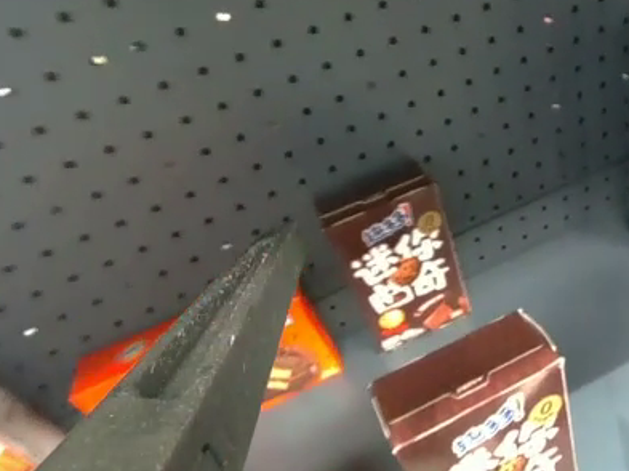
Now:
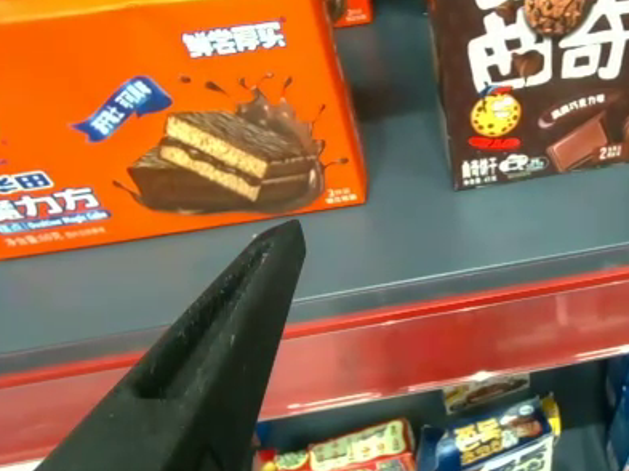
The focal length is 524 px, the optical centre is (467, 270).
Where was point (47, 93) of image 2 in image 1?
out of view
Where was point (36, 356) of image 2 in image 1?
out of view
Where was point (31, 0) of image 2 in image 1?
out of view
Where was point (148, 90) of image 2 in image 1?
out of view
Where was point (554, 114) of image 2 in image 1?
out of view
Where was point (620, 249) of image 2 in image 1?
out of view
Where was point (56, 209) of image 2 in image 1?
out of view
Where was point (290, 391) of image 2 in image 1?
out of view
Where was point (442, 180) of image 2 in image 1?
out of view
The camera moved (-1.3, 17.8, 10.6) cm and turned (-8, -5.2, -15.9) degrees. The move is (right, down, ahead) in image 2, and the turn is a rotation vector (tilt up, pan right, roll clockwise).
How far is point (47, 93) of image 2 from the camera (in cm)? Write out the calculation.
In image 1: out of view, so can't triangulate
Depth ≈ 18.9 cm
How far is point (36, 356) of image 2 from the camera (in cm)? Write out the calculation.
In image 1: out of view, so can't triangulate
Depth ≈ 21.3 cm
